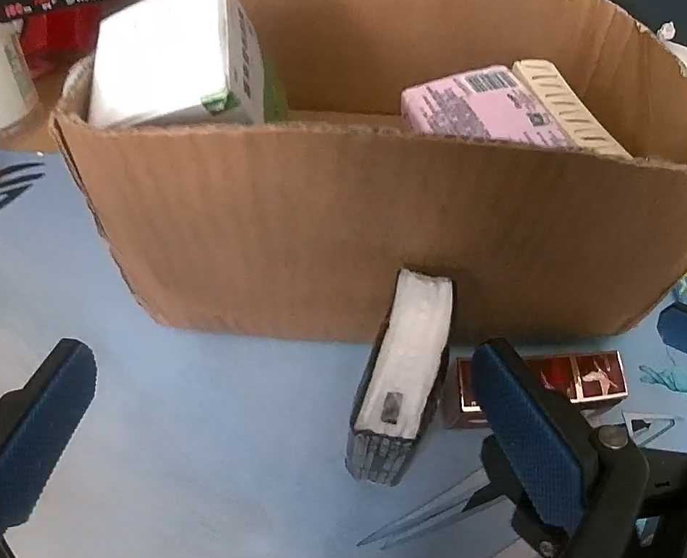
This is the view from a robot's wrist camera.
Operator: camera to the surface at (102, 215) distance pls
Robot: 5 inches.
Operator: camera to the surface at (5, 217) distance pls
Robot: 8 inches.
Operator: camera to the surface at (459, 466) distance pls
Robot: 6 inches.
